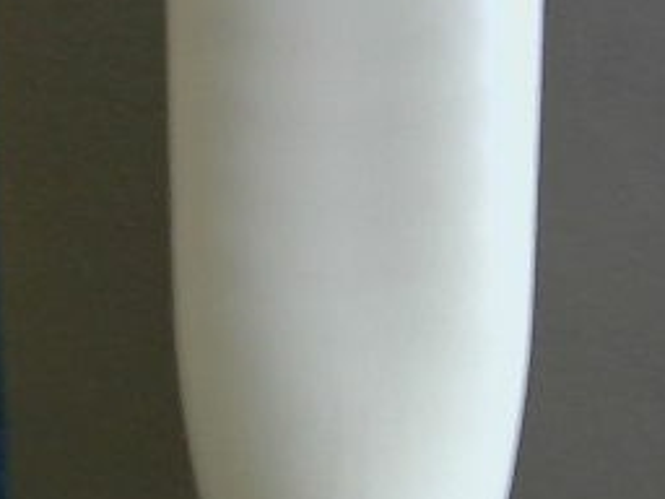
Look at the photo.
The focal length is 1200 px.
Looking through the camera, the spot at pixel (x=572, y=307) is about 186 millimetres away.
The camera is separated from the spot at pixel (x=437, y=461) by 103 millimetres.
The black-bristled brush located at (x=349, y=165) and the spot at pixel (x=437, y=461) are 26 millimetres apart.
